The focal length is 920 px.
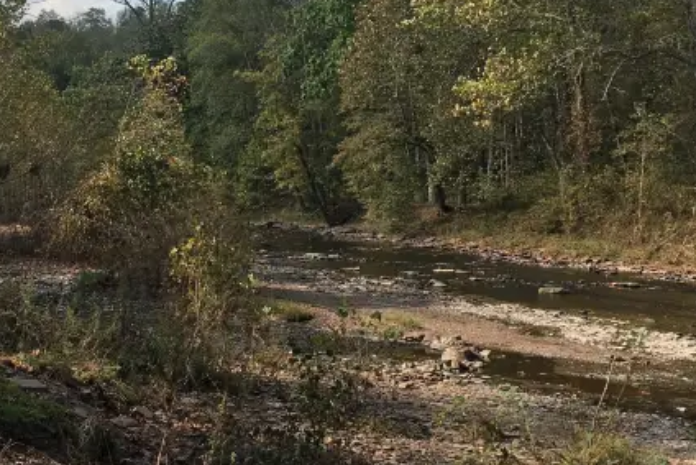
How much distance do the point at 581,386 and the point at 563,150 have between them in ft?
76.4

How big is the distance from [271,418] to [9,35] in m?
20.1

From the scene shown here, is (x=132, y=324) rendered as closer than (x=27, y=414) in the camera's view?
No

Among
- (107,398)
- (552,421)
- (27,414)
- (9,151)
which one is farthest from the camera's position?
(9,151)

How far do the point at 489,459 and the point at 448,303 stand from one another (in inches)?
628

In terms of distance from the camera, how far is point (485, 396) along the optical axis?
40.3ft

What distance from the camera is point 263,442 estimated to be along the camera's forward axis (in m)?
8.27

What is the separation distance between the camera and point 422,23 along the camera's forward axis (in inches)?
1317

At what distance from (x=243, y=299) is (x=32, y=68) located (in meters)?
20.2

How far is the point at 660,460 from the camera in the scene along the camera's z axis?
264 inches

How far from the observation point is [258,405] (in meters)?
10.5

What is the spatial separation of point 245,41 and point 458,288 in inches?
1147

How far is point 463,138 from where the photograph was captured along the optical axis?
3667 centimetres

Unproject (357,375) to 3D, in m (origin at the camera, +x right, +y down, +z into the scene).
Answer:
(0.08, 1.64, 10.75)

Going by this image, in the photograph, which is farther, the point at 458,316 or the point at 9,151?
the point at 9,151

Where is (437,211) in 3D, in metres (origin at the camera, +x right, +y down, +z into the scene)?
(3.55, -0.88, 38.57)

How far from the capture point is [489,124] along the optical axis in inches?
1208

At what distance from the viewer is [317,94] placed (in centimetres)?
4155

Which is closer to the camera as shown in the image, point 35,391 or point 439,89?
point 35,391

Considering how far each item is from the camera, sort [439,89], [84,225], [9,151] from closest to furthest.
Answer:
[84,225] → [9,151] → [439,89]

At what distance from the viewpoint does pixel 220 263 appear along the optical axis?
1100cm

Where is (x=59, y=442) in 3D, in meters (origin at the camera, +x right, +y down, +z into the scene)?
(-2.41, 1.76, 7.47)

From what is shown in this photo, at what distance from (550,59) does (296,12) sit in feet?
62.2
